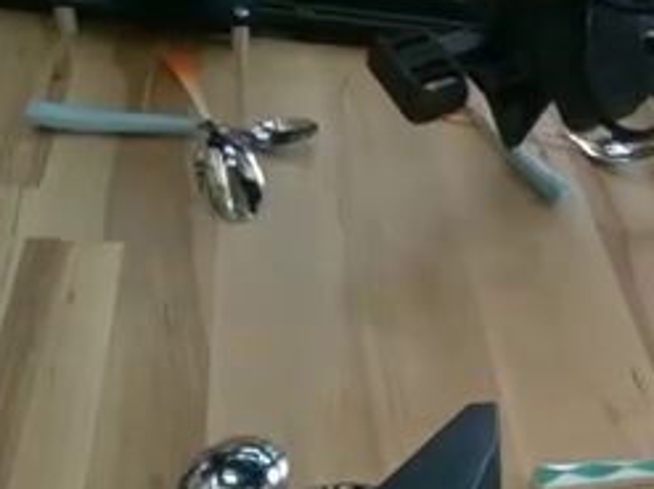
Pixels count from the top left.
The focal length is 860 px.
(1) Could you estimate how far the surface at (1, 315) is from the camera (mm)?
Solution: 431 mm
(2) Could you estimate how far the surface at (364, 313) is from the camera (mm)?
Solution: 451 mm
(3) Could you estimate how far the surface at (271, 411) is from the camera (mm)?
Solution: 400 mm
(4) Could you estimate how far the surface at (38, 136) is from the camera (mm)?
Solution: 535 mm
(5) Could you estimate how far the surface at (517, 141) is from the camera (mm)?
Solution: 523 mm
(6) Could you estimate how far the surface at (231, 379) is from the camera (mm)?
Solution: 412 mm
